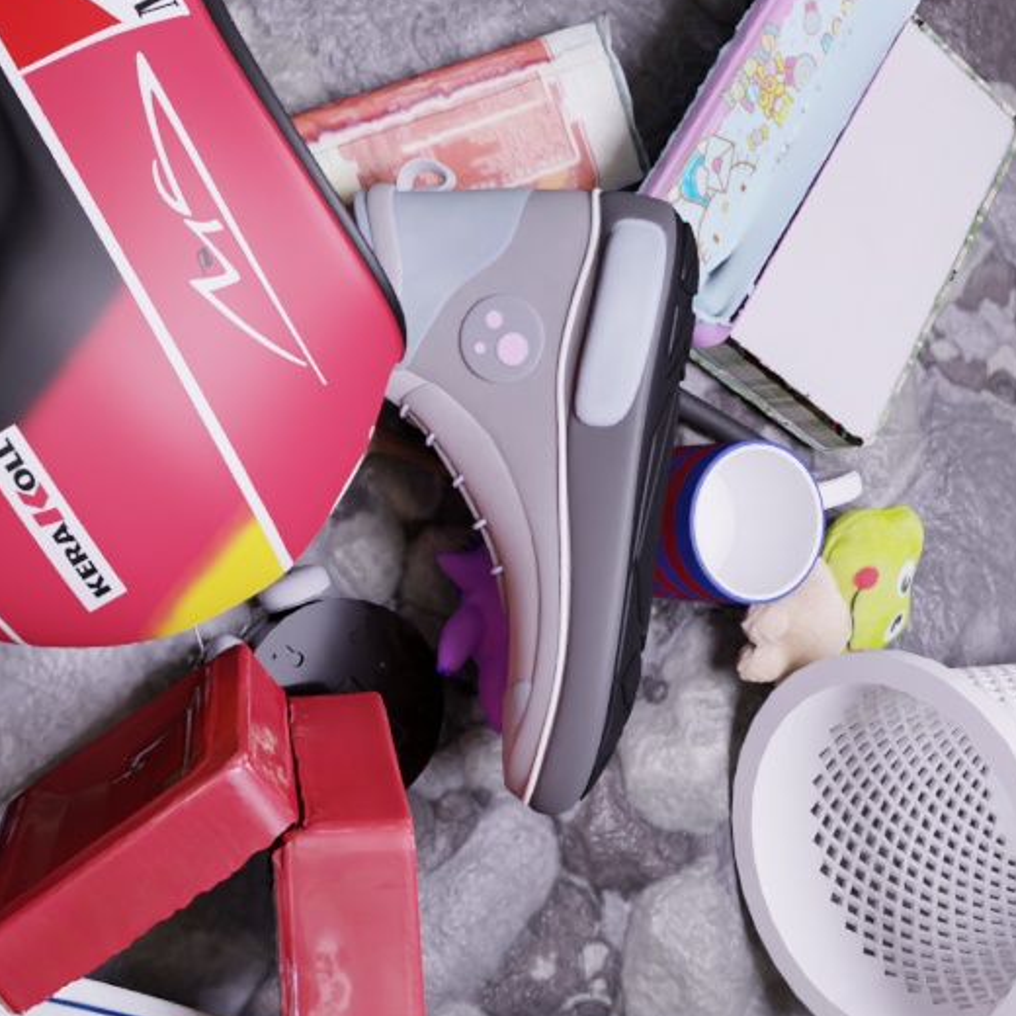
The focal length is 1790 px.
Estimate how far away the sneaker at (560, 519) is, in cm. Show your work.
Opposite edges: (540, 188), (540, 813)
Real size parallel to the image plane ≈ 25.9 cm
Size in the image = 813 - 188 = 625 px
Depth = focal length × real size / size in the image = 1790 × 25.9 / 625 = 74.2 cm
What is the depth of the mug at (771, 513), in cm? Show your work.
Opposite edges: (664, 493), (860, 493)
Real size parallel to the image plane ≈ 9.3 cm
Size in the image = 860 - 664 = 196 px
Depth = focal length × real size / size in the image = 1790 × 9.3 / 196 = 84.9 cm
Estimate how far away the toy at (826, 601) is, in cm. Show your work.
Opposite edges: (910, 508), (745, 682)
Real size parallel to the image plane ≈ 11.8 cm
Size in the image = √((910 - 745)² + (682 - 508)²) = 240 px
Depth = focal length × real size / size in the image = 1790 × 11.8 / 240 = 88.0 cm
